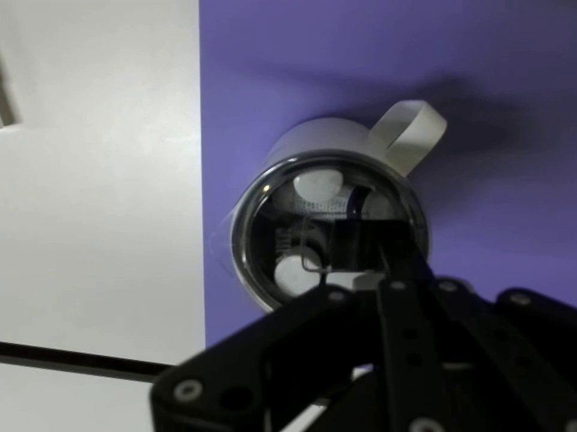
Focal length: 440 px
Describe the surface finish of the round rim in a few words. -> Shiny, reflective and metallic-looking
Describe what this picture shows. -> A black robotic gripper reaches over the top of a white mug with a shiny rim, which stands on a purple surface beside a pale one.
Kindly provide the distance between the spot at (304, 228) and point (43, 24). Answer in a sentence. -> That's roughly 0.197 m.
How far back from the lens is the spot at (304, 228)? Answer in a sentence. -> Its depth is about 0.197 m.
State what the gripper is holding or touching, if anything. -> Possibly the mug's top; contact is unclear
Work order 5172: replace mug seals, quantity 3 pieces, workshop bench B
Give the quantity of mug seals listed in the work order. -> The work order lists 3 pieces.
